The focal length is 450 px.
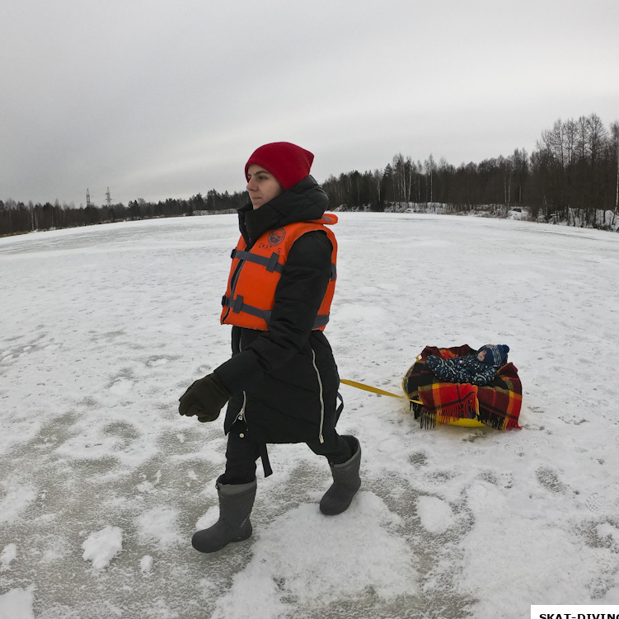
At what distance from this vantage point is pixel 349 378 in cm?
420

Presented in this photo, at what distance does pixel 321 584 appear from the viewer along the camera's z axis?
1989mm

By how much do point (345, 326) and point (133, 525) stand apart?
3694 mm

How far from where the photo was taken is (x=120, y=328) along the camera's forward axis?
233 inches

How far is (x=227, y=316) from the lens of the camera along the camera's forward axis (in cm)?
208

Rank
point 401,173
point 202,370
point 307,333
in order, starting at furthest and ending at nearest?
1. point 401,173
2. point 202,370
3. point 307,333

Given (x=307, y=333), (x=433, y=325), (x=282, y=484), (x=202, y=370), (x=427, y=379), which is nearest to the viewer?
(x=307, y=333)

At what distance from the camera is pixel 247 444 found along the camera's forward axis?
2.18m

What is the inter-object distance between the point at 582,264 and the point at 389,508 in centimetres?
979

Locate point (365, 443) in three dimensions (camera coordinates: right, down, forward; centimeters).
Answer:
(39, 94, 315)

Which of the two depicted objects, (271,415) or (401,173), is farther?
(401,173)

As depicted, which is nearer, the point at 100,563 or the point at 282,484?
the point at 100,563

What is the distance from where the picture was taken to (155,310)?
6.80 meters

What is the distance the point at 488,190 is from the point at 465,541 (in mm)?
73143

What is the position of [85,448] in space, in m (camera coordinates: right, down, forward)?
(-1.56, 0.97, 3.17)

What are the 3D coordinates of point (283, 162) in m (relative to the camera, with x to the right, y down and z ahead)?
(-0.12, -0.65, 2.01)

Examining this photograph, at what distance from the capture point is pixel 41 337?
18.6ft

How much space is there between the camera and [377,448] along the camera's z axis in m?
3.08

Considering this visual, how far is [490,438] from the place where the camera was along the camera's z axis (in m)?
3.11

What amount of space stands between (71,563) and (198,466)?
2.93 ft

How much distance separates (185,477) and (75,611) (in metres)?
0.96

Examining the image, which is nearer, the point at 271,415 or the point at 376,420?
the point at 271,415

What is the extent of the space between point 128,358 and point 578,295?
6.53 metres
